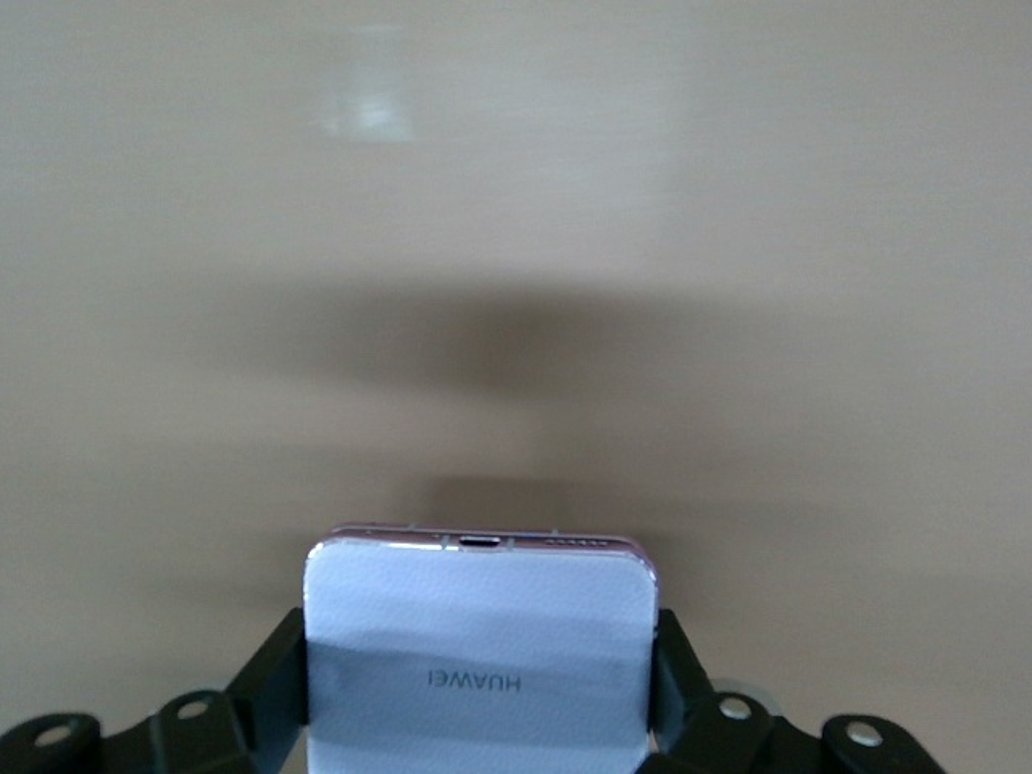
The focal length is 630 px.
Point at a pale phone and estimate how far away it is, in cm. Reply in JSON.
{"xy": [471, 652], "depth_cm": 13.2}
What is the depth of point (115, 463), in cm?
20.3
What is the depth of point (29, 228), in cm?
18.5
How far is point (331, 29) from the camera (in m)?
0.169
